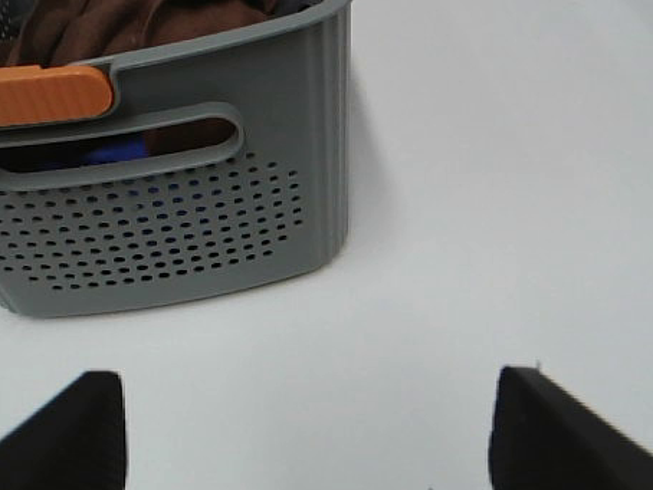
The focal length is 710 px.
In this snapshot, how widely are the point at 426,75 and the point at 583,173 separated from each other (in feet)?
0.506

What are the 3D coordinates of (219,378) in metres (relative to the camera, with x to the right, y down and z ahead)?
(-0.062, 0.077, 0.411)

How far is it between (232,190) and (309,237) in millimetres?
70

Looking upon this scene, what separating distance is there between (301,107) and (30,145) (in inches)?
5.16

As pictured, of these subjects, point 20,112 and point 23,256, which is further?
point 23,256

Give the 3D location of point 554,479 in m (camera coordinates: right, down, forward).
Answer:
(0.031, 0.031, 0.098)

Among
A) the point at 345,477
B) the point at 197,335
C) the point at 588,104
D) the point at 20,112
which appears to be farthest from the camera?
the point at 588,104

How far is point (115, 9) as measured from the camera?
1.316 ft

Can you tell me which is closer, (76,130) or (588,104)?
(76,130)

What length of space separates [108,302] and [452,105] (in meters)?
0.300

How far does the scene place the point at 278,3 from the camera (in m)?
0.497

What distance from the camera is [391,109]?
55.7cm

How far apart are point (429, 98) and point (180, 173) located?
0.899 feet

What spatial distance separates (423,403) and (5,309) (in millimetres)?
268

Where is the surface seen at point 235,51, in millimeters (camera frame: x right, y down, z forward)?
(-39, -82, 298)

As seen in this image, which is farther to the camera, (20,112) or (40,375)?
(40,375)

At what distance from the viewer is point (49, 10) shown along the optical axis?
1.372ft

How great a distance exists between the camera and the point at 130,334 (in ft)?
1.425

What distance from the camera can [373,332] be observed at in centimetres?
42.6

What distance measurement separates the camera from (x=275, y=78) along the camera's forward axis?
1.044ft

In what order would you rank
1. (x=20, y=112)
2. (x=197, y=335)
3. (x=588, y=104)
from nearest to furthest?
1. (x=20, y=112)
2. (x=197, y=335)
3. (x=588, y=104)

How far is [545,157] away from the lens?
1.685ft

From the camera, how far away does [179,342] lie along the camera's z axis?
0.428 metres
